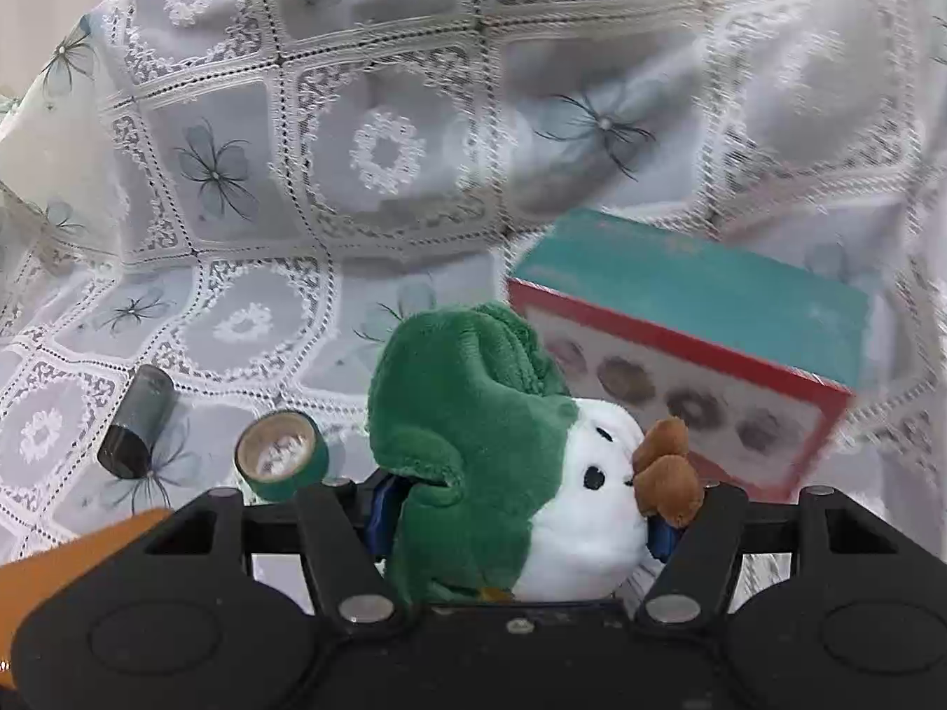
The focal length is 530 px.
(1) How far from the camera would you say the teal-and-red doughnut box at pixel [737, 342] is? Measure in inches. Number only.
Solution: 6.7
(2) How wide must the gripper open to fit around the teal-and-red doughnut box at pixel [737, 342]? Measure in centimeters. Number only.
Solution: 8.2
